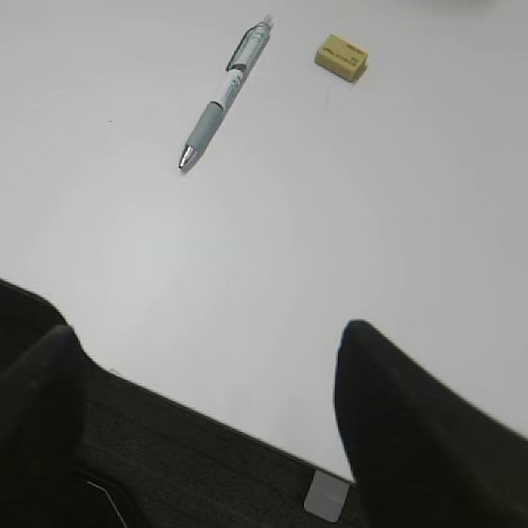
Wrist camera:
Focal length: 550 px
| the blue-grip pen lateral offset from the jaws (inches) | right 0.5 |
| the eraser lateral offset from the jaws (inches) | right 3.8 |
| the blue-grip pen forward separation from fingertips along the approach axis (inches) | 11.5 |
| the eraser forward distance from tips along the approach axis (inches) | 12.4 |
